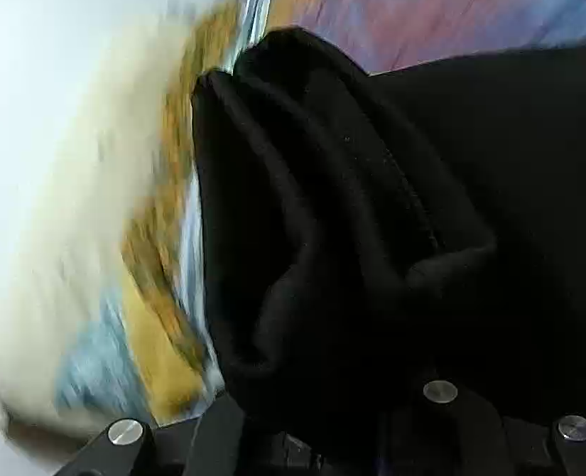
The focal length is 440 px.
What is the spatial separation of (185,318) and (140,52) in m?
1.204

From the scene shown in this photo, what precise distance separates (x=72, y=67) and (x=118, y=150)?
25.06 inches

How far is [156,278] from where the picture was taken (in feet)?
3.151

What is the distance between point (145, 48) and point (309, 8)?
1.016m

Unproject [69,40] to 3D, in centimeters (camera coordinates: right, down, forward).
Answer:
(-105.7, -86.6, 168.0)

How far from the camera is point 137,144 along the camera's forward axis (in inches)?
54.68

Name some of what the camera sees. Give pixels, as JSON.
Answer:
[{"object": "pants", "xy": [338, 219]}]

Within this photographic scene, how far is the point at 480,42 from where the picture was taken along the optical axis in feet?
1.106

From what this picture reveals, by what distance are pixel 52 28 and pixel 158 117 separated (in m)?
0.876

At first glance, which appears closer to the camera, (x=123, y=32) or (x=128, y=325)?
(x=128, y=325)

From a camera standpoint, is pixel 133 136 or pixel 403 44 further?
pixel 133 136

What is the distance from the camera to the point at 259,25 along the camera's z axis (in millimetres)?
1272

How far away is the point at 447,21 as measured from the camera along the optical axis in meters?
0.389

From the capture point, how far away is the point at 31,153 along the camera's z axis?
1387 millimetres

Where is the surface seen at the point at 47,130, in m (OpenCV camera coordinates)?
(-0.950, -0.382, 1.452)

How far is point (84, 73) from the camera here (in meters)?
1.624

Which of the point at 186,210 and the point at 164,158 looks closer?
the point at 186,210

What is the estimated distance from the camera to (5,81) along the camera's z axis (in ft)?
4.744
